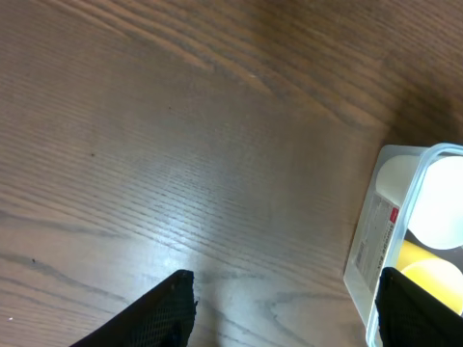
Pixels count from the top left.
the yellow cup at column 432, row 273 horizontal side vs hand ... right
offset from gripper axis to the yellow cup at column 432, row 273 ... right: 5.3 inches / down: 4.9 inches
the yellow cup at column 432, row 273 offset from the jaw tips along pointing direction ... 5.3 inches
